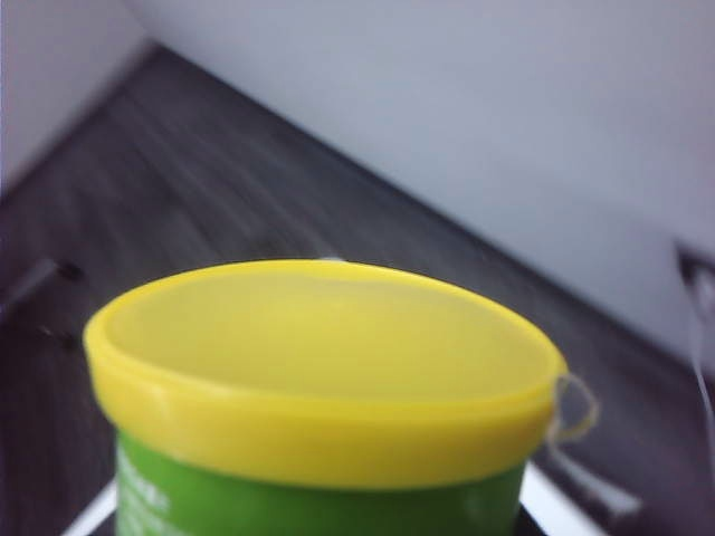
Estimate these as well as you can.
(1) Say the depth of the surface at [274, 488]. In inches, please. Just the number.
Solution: 2.2
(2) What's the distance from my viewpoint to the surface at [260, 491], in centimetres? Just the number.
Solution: 5.7
